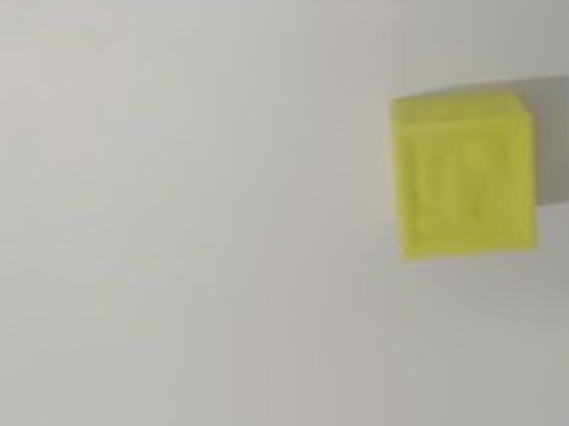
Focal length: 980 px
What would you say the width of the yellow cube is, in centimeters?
Approximately 5.2 centimeters

